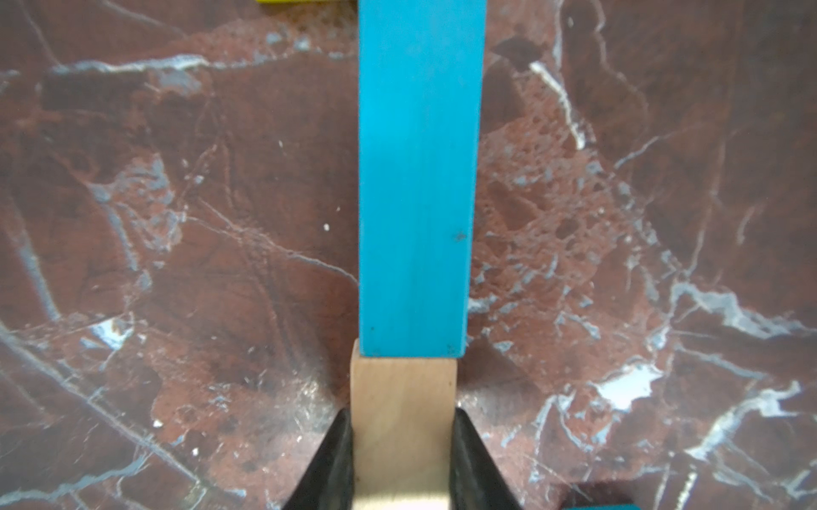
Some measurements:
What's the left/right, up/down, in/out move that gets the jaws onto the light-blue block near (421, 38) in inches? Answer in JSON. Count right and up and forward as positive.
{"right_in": 0.2, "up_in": 3.9, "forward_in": 0.7}
